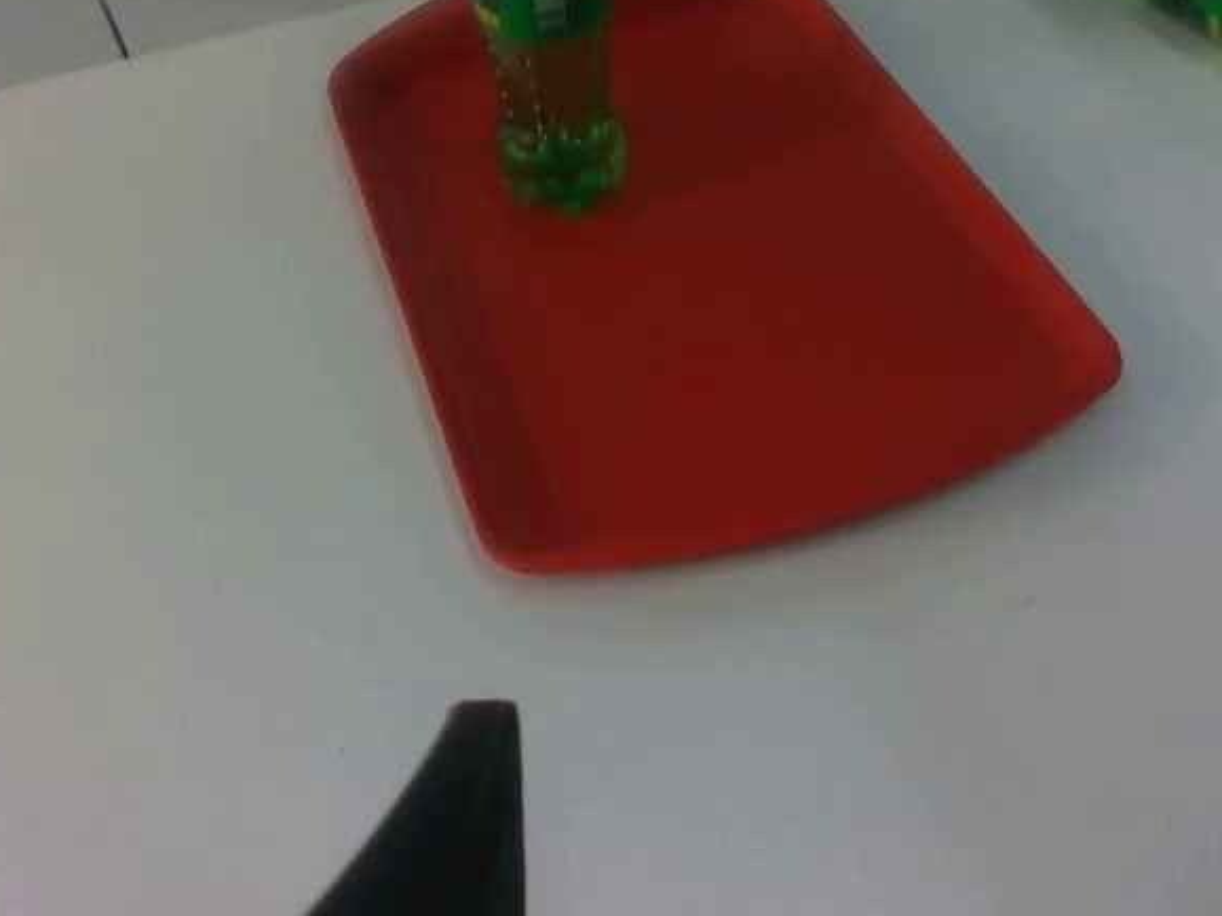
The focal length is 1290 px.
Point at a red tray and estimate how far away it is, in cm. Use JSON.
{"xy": [803, 326], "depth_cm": 53.8}
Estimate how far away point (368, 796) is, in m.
0.426
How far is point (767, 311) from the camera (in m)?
0.545
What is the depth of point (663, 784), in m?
0.421
